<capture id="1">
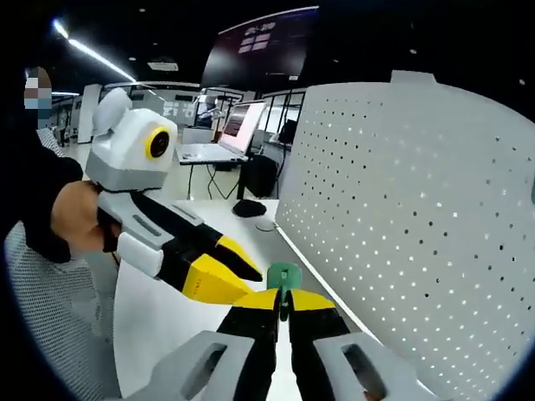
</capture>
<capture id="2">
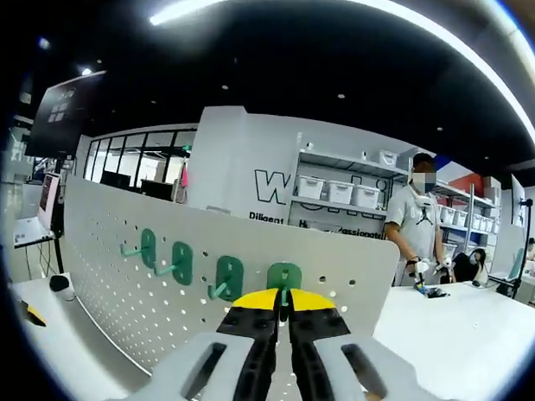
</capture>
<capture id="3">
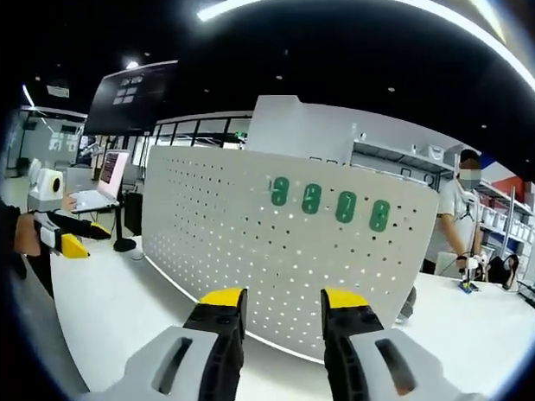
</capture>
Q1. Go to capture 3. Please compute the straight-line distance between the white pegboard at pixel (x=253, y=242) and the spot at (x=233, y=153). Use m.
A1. They're about 0.164 meters apart.

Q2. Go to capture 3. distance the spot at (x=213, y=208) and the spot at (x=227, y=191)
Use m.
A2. It comes to 0.050 meters.

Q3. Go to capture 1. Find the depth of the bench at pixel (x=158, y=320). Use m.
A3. It's about 0.181 meters away.

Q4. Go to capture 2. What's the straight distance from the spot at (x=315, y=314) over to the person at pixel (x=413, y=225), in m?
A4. roughly 1.159 meters

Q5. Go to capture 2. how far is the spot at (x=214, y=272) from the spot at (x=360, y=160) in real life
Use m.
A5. Just about 2.217 meters.

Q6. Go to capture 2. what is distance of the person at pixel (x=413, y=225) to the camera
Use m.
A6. Somewhere near 0.843 meters.

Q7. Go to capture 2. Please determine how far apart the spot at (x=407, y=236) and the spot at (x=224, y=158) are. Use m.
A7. Estimated: 2.468 meters.

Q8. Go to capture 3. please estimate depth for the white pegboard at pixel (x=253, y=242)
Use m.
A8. Around 0.307 meters.

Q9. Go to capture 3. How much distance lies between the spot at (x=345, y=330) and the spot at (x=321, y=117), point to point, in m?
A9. Estimated: 3.044 meters.

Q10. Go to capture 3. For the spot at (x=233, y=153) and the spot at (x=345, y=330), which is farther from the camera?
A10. The spot at (x=233, y=153).

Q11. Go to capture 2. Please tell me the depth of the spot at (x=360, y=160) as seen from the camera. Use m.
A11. Roughly 1.955 meters from the viewpoint.

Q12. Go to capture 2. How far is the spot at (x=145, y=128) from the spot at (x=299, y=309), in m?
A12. It's about 5.174 meters.

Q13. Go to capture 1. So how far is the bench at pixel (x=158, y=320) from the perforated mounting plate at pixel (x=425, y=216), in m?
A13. They're about 0.374 meters apart.

